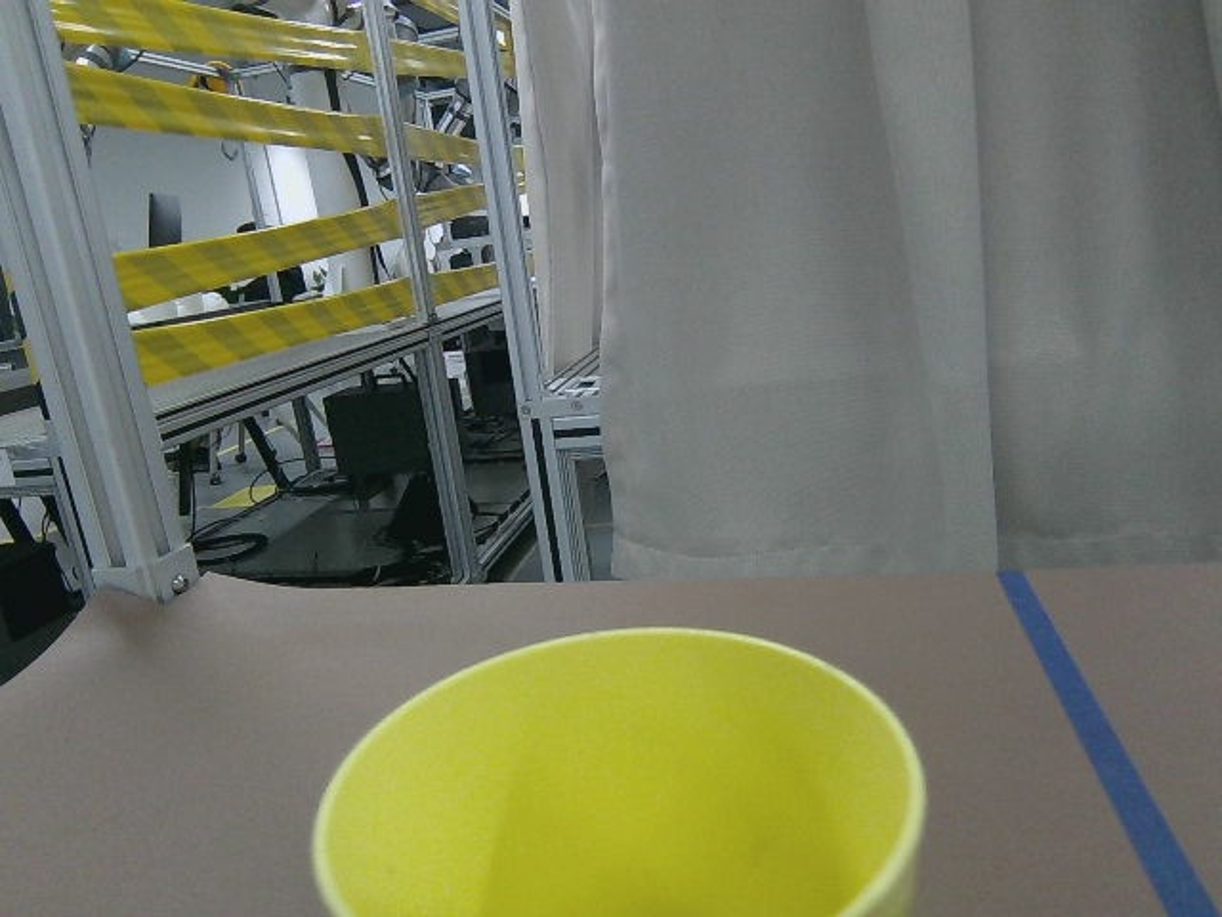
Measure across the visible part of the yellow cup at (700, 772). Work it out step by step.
Real size ≈ 7.8 cm
Endpoints: (337, 772), (921, 772)
Size in pixels = 921 - 337 = 584 px
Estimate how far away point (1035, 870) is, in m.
0.205
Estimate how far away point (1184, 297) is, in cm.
82.5
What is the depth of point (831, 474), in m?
0.924
